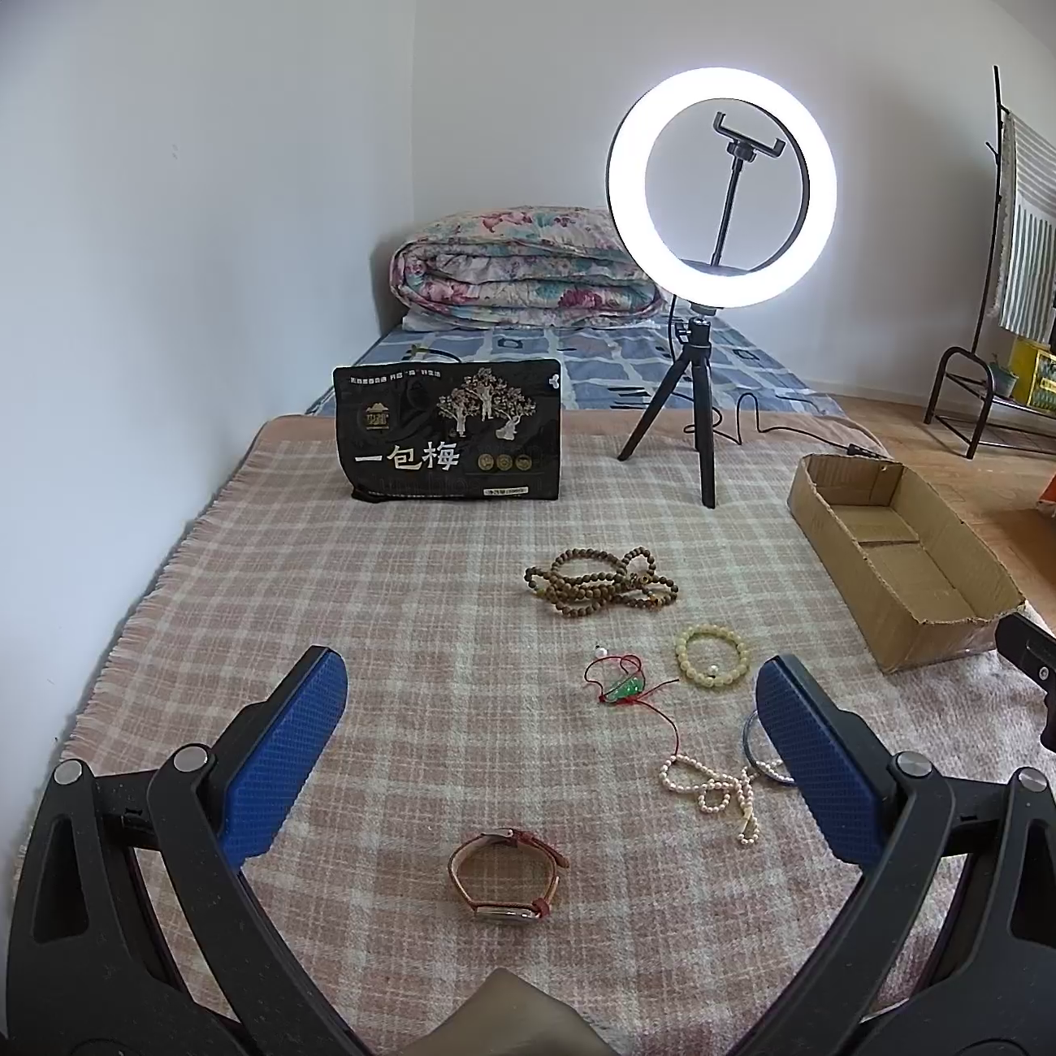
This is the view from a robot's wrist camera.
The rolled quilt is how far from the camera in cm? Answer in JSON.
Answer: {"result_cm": 116.2}
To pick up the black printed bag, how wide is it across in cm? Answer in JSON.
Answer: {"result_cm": 14.1}
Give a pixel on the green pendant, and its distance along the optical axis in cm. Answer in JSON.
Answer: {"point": [626, 689], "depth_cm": 32.8}
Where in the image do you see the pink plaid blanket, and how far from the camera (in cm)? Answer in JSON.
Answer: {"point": [423, 618], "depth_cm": 38.3}
